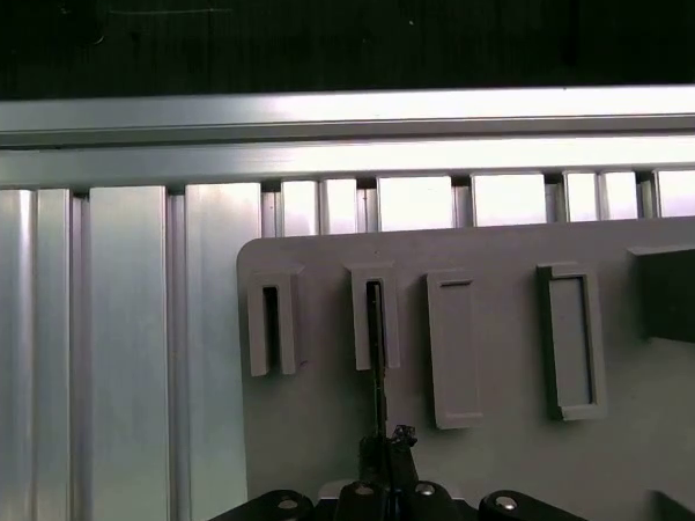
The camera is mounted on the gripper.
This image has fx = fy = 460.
I want to know how far pixel (356, 489) is from the camera.
Answer:
4.6 inches
Pixel (608, 60) from pixel (356, 489), distance?
Answer:
48.7 inches
Which sits closer to the camera, pixel (165, 298) or pixel (377, 352), in this frame?
Answer:
pixel (377, 352)
Checking: how far is pixel (128, 442) from my camera right now?
Answer:
7.2 inches
